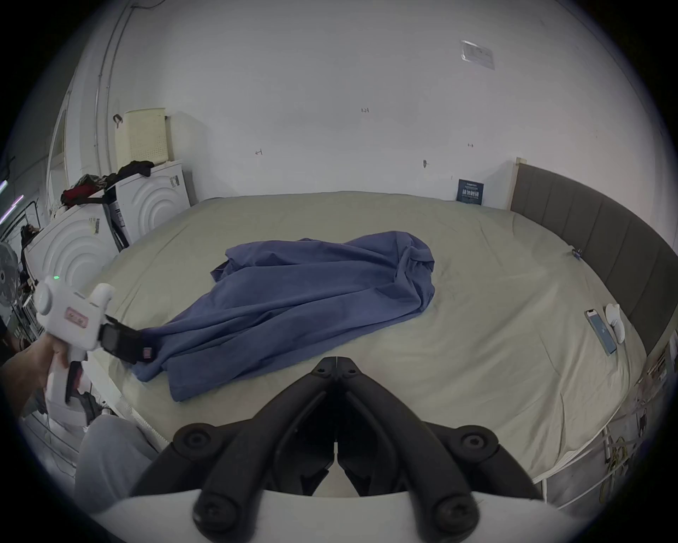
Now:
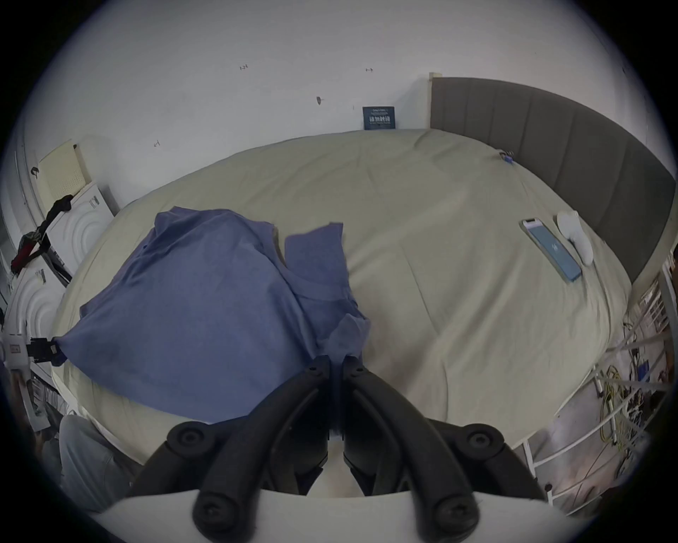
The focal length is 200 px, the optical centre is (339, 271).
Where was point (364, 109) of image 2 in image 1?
[460, 181]
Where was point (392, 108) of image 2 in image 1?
[482, 185]
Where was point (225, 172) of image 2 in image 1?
[348, 210]
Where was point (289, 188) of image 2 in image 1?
[442, 255]
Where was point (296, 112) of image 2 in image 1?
[402, 169]
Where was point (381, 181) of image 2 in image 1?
[507, 268]
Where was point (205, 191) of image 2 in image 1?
[339, 225]
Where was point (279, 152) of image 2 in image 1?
[397, 207]
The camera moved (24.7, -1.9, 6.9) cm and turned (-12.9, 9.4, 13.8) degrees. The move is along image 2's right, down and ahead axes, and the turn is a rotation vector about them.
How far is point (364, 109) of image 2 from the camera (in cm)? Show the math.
Match in image 1: (460, 181)
Lens distortion: too large to triangulate
Depth by eye ≈ 81.6 cm
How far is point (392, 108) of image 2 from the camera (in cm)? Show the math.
Match in image 1: (482, 185)
Lens distortion: too large to triangulate
Depth by eye ≈ 81.8 cm
